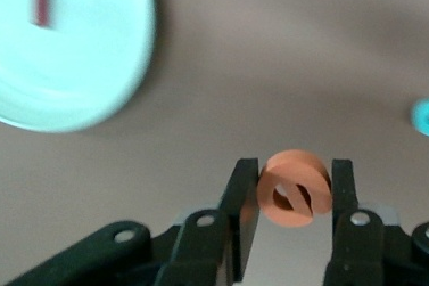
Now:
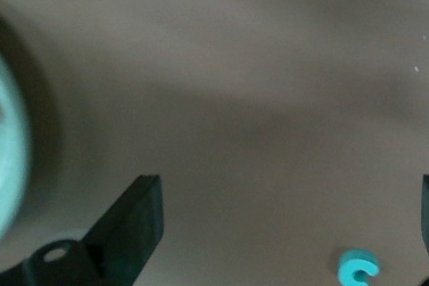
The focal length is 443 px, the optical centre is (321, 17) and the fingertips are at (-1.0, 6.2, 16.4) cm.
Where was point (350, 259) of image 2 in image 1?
[424, 103]
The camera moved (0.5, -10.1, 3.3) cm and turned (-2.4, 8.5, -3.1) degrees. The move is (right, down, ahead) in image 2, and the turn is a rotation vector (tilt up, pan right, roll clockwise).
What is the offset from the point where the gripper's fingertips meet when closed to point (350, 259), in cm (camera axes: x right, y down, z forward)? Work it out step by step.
Same point in image 1: (424, 103)
Lens distortion: small
Corrected for the turn = (424, 103) rotated by (2.4, -8.5, 3.1) degrees = (352, 86)
Shift in y = 86 − 259 = -173 px
Pixels from centre = 86 − 17 = 69 px
Depth = (focal length × move down − pixels from centre × move ahead) / shift = (443 × (-10.1) − 69 × 3.3) / (-173) = (-4474.3 − 227.7) / (-173) = -4702 / (-173) = 27.2 cm
Right of the camera = (x − centre x) × depth / focal length = (350 − 321) × 27.2 / 443 = 1.8 cm
Down from the camera = (y − centre y) × depth / focal length = (259 − 17) × 27.2 / 443 = 14.9 cm
From the fingertips = (right, down, depth) − fingertips = (1.8, 14.9, 27.2) − (-1.0, 6.2, 16.4) = (2.8, 8.7, 10.8) cm
Between the fingers? no
